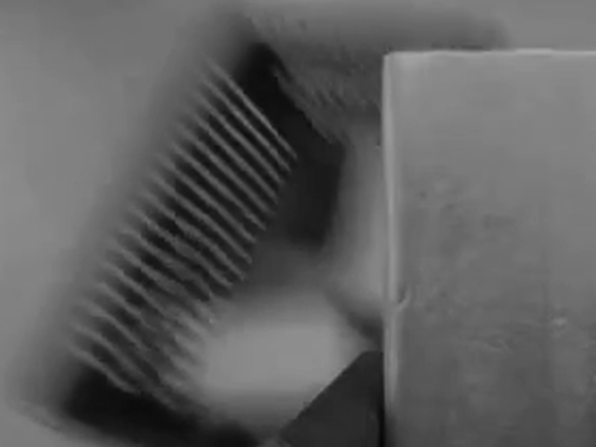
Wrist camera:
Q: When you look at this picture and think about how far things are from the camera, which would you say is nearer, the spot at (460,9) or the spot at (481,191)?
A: the spot at (481,191)
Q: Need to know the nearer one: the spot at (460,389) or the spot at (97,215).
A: the spot at (460,389)
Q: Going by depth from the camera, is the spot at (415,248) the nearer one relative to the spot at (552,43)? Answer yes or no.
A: yes
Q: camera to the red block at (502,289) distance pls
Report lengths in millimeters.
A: approximately 79 millimeters
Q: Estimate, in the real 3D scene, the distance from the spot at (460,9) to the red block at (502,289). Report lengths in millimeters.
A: approximately 225 millimeters
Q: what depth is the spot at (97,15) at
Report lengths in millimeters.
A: approximately 346 millimeters
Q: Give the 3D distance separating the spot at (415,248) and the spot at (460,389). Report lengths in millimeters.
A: approximately 18 millimeters
